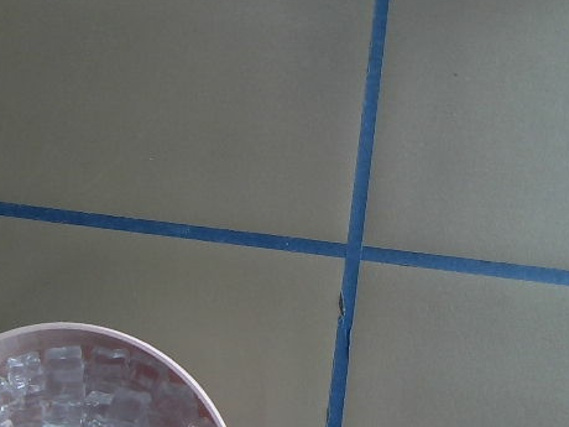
camera-to-point at (163,177) distance - 0.413 meters
the point at (407,105) depth estimate - 0.415 meters
depth reading for the point at (83,130) - 0.420 meters
the point at (536,266) depth estimate - 0.397 meters
Euclidean the point at (69,74)–the point at (94,154) - 0.065 meters
